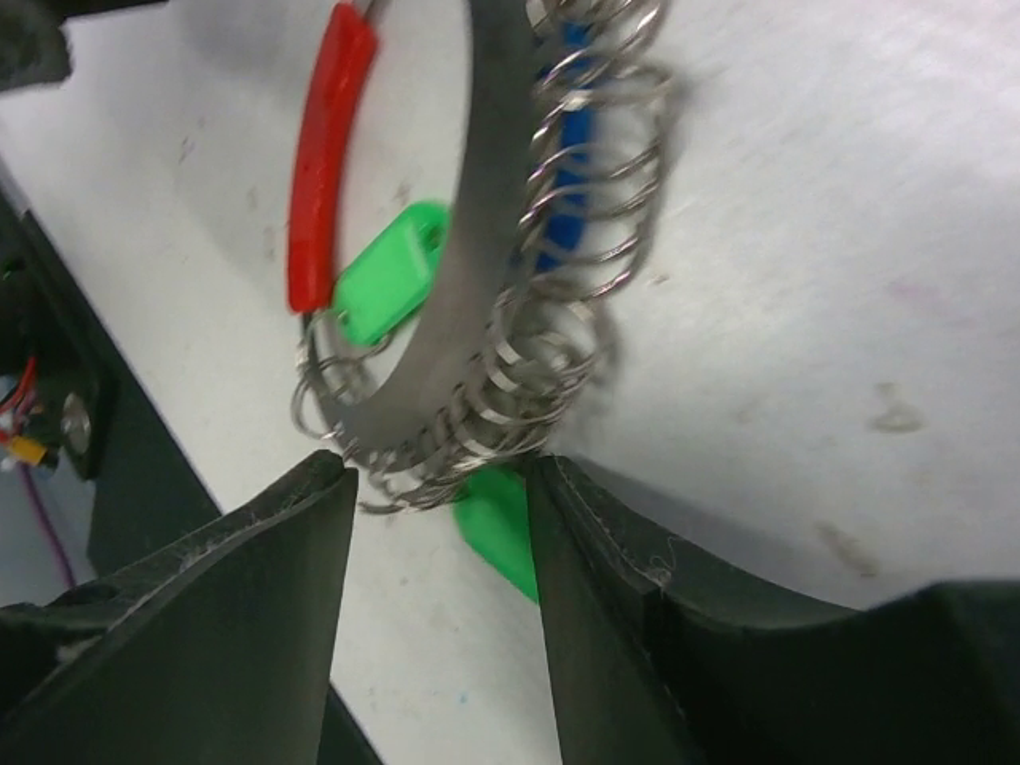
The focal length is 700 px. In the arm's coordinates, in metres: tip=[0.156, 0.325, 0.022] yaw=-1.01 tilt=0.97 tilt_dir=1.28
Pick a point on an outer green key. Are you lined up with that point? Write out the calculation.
Outer green key: at (386, 279)
Going straight down, the gripper lands at: (457, 460)
Gap right in the image ≈ -0.033 m
Gap up in the image ≈ 0.038 m
Image right, in the arm's axes = (cos(yaw), sin(yaw)) = (cos(-1.01), sin(-1.01)) = (0.532, -0.847)
Image up, in the arm's axes = (-sin(yaw), cos(yaw)) = (0.847, 0.532)
Move = gap right · image right + gap up · image up = -0.033 · (0.532, -0.847) + 0.038 · (0.847, 0.532) = (0.015, 0.048) m
Target = tip + move = (0.156, 0.325) + (0.015, 0.048) = (0.171, 0.373) m
Distance to move = √(0.015² + 0.048²) = 0.050 m
Lined up (within 0.02 m)? 0.050 ≥ 0.02, so no
